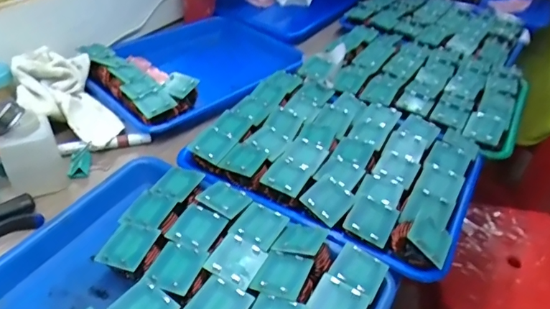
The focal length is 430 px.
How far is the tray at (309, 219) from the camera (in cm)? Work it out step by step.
Edges: (176, 159), (479, 174)
Actual size ≈ 37.9 cm
Size in pixels = sqrt((479 - 176)^2 + (174 - 159)^2) = 303 px
Depth = focal length * actual size / size in pixels = 430 * 37.9 / 303 = 53.8 cm
